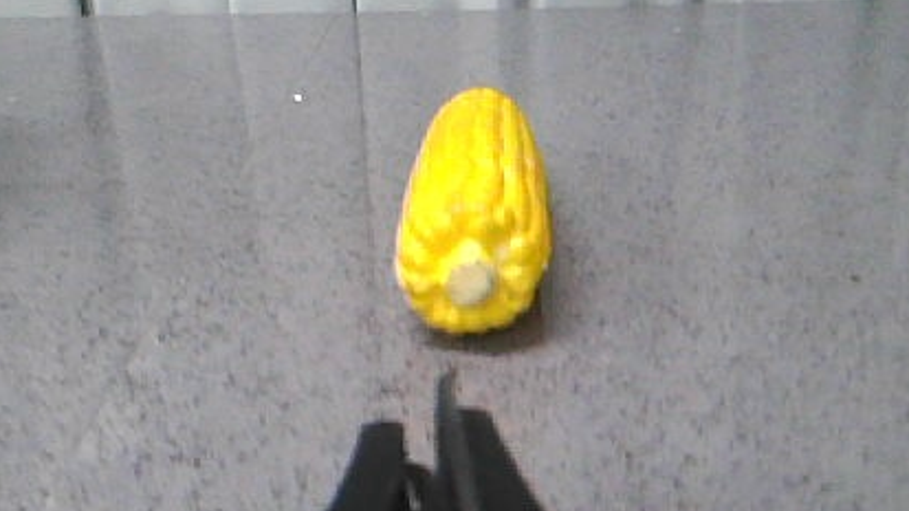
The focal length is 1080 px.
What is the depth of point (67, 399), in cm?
32.4
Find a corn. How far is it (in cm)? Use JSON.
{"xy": [476, 230], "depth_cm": 32.5}
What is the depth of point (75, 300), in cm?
38.2
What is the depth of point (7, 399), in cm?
32.6
